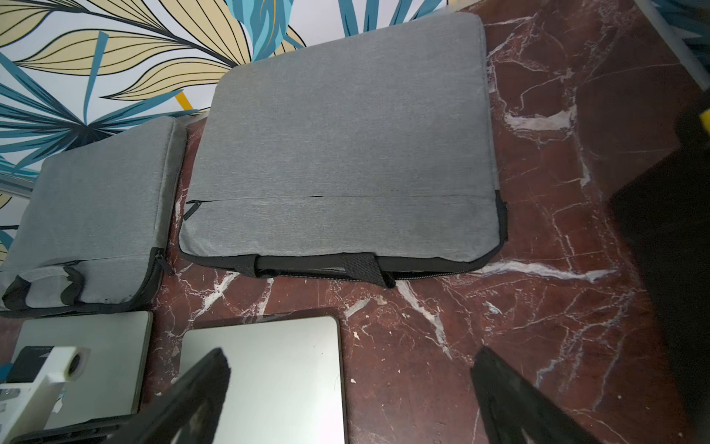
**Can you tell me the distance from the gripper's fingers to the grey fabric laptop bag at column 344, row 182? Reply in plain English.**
Around 8.3in to the grey fabric laptop bag at column 344, row 182.

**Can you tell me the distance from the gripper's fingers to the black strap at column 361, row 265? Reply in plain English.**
Around 6.0in to the black strap at column 361, row 265.

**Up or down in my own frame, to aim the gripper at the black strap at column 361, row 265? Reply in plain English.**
For pointing at the black strap at column 361, row 265, the required vertical shift in the gripper's frame is down.

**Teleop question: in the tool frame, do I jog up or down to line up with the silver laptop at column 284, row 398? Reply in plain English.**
For pointing at the silver laptop at column 284, row 398, the required vertical shift in the tool frame is down.

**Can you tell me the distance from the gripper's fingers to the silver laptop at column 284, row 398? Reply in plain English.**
Around 8.7in to the silver laptop at column 284, row 398.

